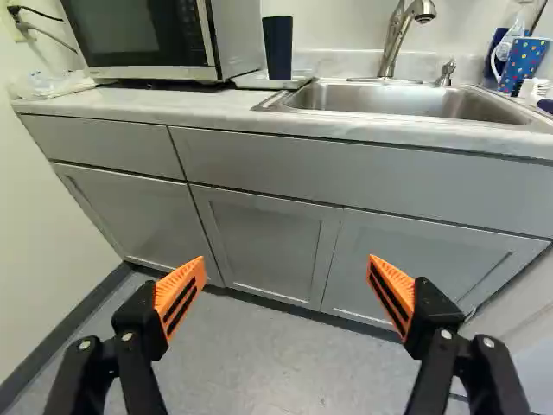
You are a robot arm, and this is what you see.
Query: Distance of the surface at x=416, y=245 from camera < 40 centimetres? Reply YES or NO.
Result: NO
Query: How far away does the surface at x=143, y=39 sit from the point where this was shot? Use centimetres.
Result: 57.2 centimetres
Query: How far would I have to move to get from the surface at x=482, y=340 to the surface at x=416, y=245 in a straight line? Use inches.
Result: 19.3 inches
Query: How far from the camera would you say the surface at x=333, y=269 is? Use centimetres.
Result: 68.7 centimetres
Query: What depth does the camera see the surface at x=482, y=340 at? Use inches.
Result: 4.0 inches
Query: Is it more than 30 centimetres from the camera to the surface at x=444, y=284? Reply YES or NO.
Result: YES
